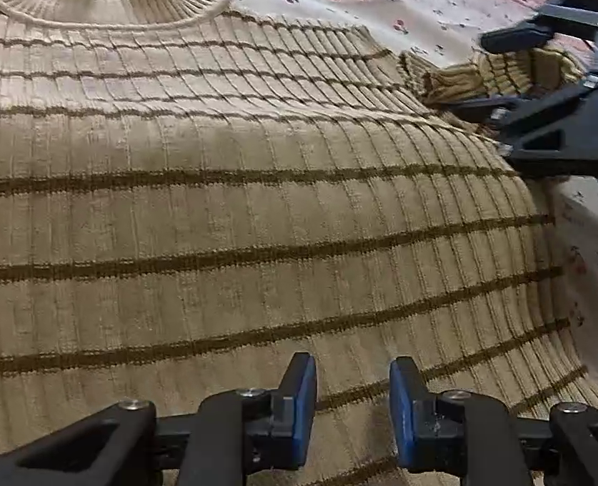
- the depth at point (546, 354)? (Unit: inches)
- 8.7 in.
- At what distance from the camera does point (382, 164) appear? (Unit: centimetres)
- 21.2 cm.
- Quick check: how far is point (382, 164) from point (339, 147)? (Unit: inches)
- 0.8 in.
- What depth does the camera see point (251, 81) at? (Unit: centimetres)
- 27.4 cm.
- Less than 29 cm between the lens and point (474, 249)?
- Yes.
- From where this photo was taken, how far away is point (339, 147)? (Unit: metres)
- 0.204 m.
